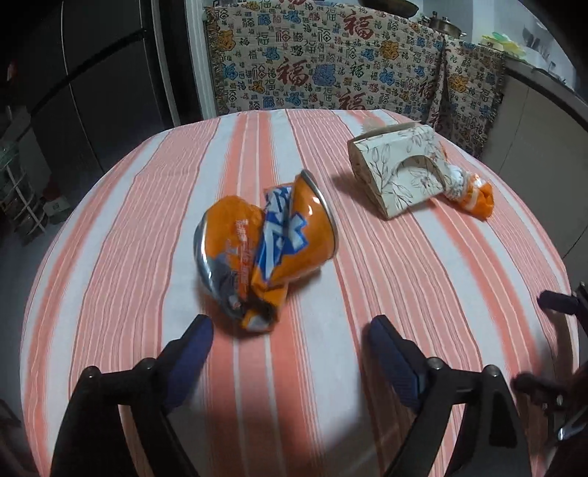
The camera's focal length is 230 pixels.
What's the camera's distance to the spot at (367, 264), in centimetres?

The camera is 14.4 cm from the spot at (367, 264).

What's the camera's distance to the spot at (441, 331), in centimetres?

The camera is 11.2 cm from the spot at (441, 331).

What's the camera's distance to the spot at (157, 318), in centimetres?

The camera is 12.2 cm from the spot at (157, 318).

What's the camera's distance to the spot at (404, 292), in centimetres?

The camera is 13.0 cm from the spot at (404, 292).

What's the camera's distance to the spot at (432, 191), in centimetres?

The camera is 16.4 cm from the spot at (432, 191).

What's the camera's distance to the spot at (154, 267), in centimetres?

The camera is 14.6 cm from the spot at (154, 267).

